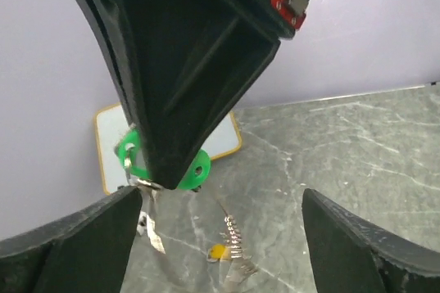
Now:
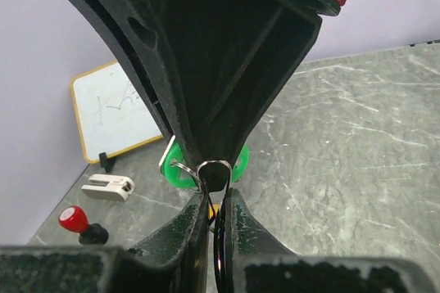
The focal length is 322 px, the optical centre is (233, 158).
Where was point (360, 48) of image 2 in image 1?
[380, 85]
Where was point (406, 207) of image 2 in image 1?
hidden
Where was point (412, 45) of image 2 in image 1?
[433, 83]
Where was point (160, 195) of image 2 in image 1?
[175, 231]
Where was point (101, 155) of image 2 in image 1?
[119, 188]
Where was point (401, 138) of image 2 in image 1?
[422, 182]
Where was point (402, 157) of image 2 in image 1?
[424, 203]
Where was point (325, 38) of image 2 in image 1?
[343, 75]
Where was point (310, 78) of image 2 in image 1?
[328, 115]
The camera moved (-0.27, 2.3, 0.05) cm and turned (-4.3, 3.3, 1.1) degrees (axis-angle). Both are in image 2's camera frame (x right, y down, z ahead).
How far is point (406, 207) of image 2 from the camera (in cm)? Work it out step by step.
Same point in image 1: hidden, so can't triangulate
Estimated depth ~ 37.5 cm
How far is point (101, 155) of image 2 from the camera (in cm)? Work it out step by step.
Same point in image 1: (119, 188)
Lens distortion: small
With the camera's turn undone = (119, 188) rotated by (4.3, -3.3, -1.1) degrees = (99, 167)
Disparity in y = 167 - 155 = 12 px
Pixels from centre = 167 - 158 = 9 px
Depth = (focal length * move down - pixels from centre * move ahead) / disparity = (322 * 2.3 - 9 * 0.05) / 12 = (740.6 - 0.45) / 12 = 740.15 / 12 = 61.7 cm
